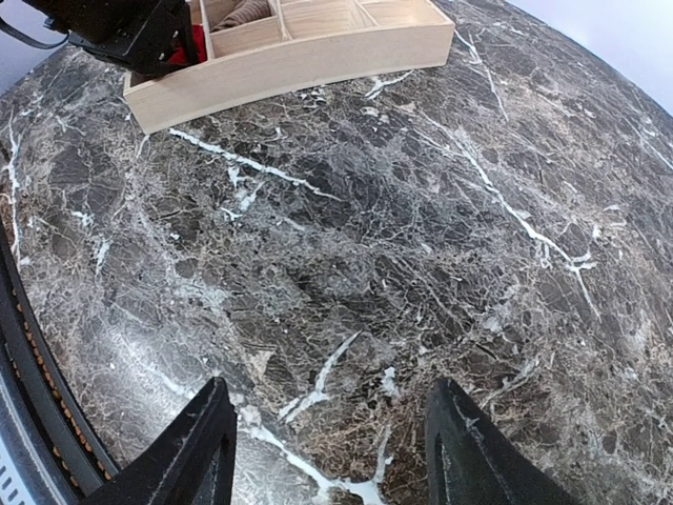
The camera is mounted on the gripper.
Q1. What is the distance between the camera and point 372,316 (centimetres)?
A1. 22.4 centimetres

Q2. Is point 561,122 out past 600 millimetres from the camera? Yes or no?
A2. no

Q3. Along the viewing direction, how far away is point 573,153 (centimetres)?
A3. 28.2 centimetres

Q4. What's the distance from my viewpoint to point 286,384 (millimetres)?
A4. 207 millimetres

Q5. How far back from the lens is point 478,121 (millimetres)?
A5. 295 millimetres

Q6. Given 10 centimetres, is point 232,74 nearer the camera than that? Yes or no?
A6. no

